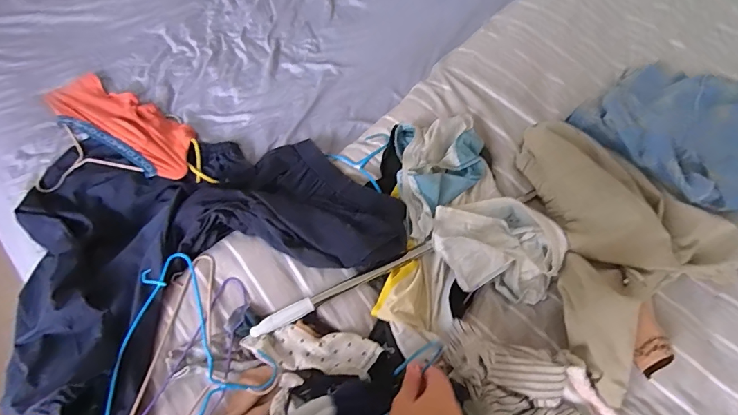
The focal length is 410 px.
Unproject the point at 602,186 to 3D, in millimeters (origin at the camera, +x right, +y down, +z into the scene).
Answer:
(411, -35, 731)

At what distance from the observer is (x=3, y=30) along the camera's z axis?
1.014m

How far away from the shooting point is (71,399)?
1.819ft

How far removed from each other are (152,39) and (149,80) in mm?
144

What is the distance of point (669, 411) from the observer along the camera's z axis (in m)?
0.655

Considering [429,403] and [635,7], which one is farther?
[635,7]

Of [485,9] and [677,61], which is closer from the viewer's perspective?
[677,61]

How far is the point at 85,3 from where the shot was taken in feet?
3.526

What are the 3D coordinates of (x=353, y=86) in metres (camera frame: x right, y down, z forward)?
(-0.038, -0.291, 1.009)

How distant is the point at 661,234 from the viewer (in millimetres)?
692

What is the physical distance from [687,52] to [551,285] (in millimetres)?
646

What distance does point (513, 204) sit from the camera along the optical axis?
30.62 inches

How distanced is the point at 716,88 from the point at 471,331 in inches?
31.07

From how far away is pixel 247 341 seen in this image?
667 millimetres

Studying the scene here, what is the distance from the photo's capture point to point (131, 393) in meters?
0.618

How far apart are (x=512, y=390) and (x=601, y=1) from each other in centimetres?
92.6

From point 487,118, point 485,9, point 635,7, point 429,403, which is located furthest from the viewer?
point 485,9

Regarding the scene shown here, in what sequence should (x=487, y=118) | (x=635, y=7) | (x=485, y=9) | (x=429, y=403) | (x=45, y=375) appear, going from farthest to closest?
(x=485, y=9)
(x=635, y=7)
(x=487, y=118)
(x=45, y=375)
(x=429, y=403)

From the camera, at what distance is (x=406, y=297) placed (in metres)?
0.697

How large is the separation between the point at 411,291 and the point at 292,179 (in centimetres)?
33.1

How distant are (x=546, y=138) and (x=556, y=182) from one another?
0.091m

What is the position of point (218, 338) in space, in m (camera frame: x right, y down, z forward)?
(-0.252, 0.219, 0.678)

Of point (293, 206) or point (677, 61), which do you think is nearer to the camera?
point (293, 206)
